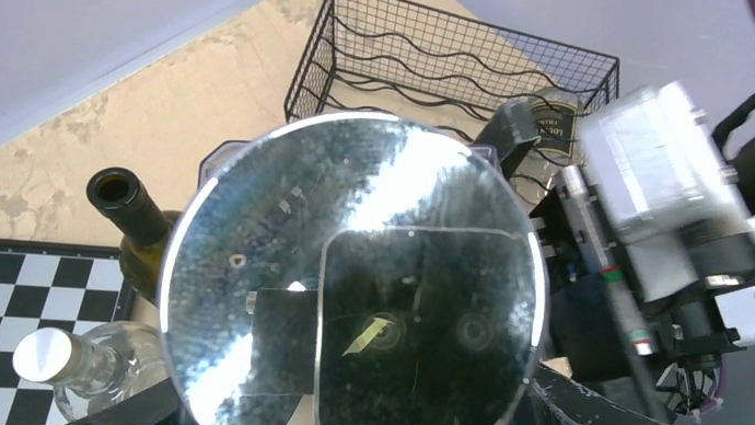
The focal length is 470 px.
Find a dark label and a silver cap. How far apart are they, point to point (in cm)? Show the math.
Dark label: at (555, 117), depth ≈ 61.1 cm
Silver cap: at (46, 355), depth ≈ 28.4 cm
Offset across the image ≈ 47.9 cm
Depth offset = 61.1 - 28.4 = 32.7 cm
Total distance = √(offset across the image² + depth offset²) = √(47.9² + 32.7²) = 58.0 cm
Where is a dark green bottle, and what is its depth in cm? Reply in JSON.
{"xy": [117, 194], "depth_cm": 28.6}
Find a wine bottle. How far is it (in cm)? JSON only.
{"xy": [101, 366], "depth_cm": 32.5}
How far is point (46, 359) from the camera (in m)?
0.28
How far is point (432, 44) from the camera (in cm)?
75.1
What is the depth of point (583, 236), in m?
0.19
